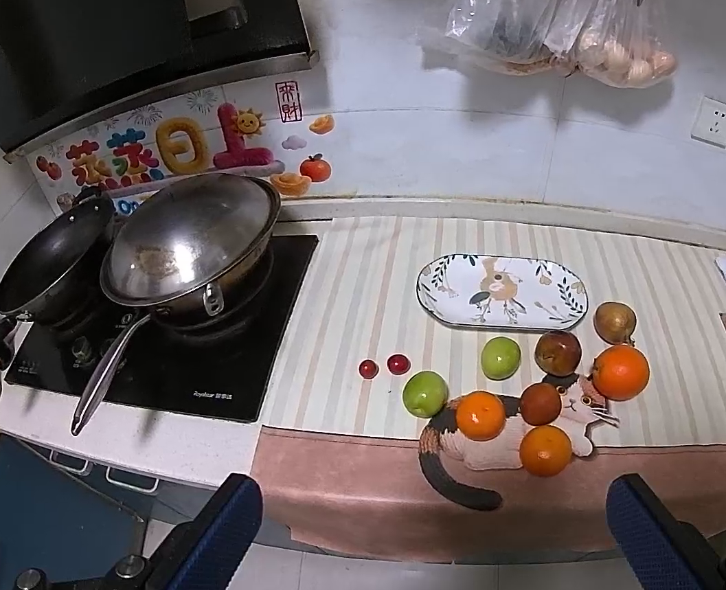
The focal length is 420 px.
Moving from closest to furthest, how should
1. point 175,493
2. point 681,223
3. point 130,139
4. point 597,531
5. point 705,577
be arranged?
point 705,577, point 597,531, point 175,493, point 681,223, point 130,139

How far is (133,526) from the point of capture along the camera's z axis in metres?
1.083

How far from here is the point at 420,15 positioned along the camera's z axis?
55.2cm

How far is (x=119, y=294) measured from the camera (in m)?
0.561

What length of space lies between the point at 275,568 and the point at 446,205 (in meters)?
1.113

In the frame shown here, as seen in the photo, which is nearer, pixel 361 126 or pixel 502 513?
pixel 502 513

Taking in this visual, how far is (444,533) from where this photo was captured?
0.475 meters

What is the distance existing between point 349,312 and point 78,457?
545 millimetres

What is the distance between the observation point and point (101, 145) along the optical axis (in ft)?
2.608

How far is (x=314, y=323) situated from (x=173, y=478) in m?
0.326

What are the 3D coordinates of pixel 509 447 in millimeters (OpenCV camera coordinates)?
(184, 192, 484)

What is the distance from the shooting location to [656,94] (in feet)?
1.764

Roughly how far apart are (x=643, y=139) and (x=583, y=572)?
116.1 cm

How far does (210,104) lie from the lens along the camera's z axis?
71.6cm

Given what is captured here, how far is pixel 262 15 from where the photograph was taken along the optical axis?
1.629 feet

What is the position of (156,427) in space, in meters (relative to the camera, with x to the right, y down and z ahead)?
(-0.328, 0.190, 0.576)

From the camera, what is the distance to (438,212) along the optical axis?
81.7cm

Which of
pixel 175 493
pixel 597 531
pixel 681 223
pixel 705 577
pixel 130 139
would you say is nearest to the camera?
pixel 705 577

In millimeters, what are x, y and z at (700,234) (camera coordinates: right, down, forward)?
(720, -163, 697)

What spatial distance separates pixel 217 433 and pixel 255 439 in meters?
0.063

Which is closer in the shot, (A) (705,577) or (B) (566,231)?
(A) (705,577)

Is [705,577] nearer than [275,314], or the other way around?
[705,577]

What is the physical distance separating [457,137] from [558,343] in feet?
1.336
